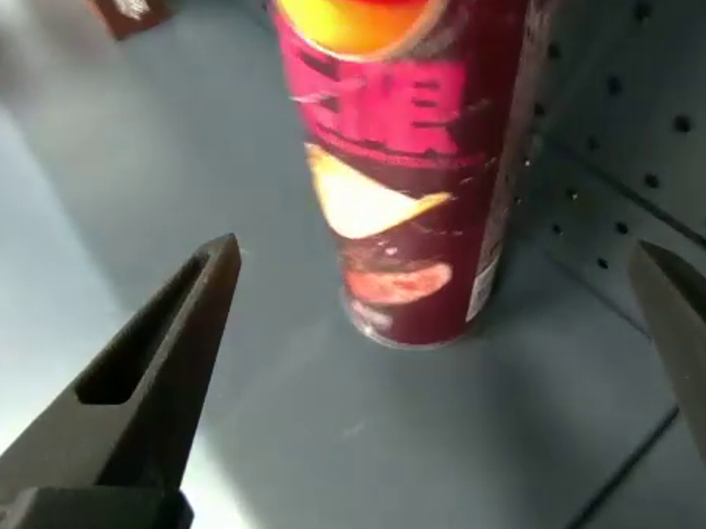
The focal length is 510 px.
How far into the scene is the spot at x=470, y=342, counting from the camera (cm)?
24 cm
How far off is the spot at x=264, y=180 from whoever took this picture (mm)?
320 mm
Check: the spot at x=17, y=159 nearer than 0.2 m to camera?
nope
